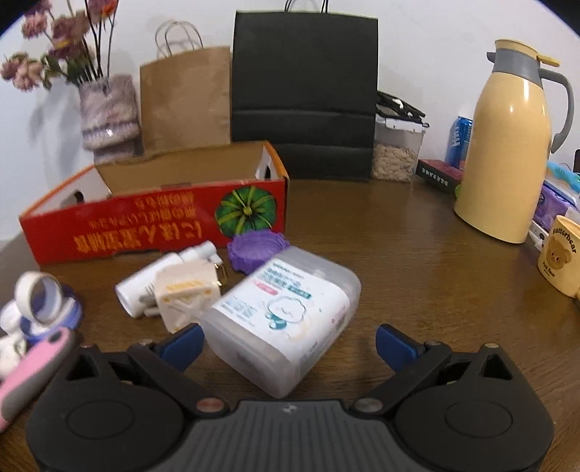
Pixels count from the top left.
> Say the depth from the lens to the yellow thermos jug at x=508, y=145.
25.3 cm
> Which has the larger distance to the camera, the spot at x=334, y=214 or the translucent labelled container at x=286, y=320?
the spot at x=334, y=214
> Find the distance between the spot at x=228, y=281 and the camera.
23.1 cm
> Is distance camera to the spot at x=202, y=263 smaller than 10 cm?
no
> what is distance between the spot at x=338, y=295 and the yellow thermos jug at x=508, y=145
33.8 cm
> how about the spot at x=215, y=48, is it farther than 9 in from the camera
yes
